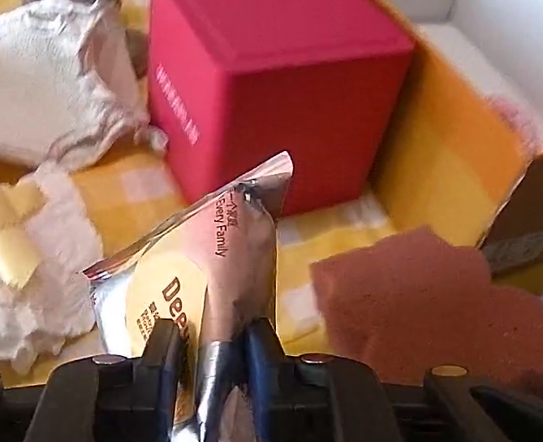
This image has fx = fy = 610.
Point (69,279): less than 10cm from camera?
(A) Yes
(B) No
B
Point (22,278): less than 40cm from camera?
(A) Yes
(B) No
A
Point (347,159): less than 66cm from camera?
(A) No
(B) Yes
B
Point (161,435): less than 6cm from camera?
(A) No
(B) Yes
A
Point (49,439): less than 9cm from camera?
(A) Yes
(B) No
A
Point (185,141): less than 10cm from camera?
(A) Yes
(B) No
B
